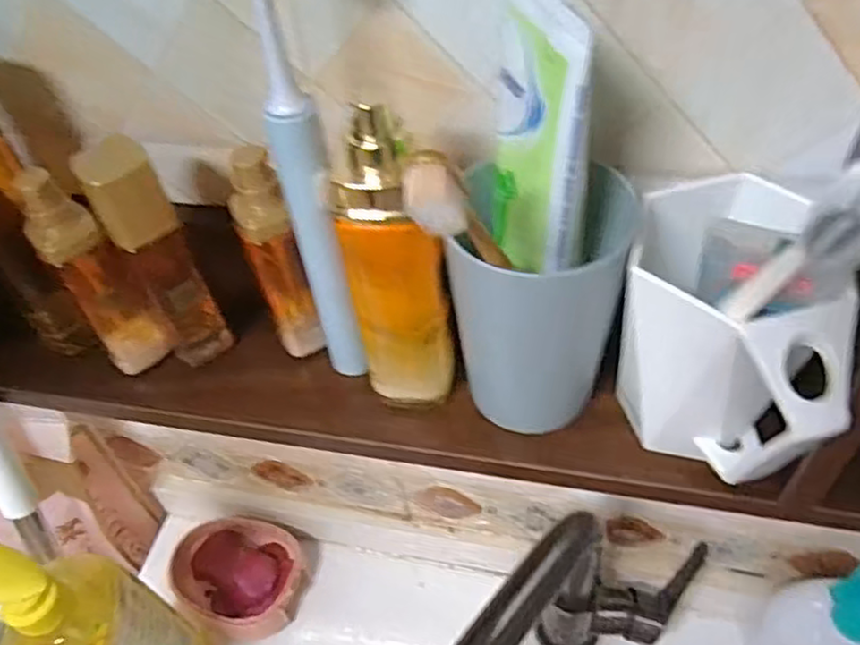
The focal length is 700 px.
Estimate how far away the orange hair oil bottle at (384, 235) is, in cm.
30.2
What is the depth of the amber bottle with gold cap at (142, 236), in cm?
34.4
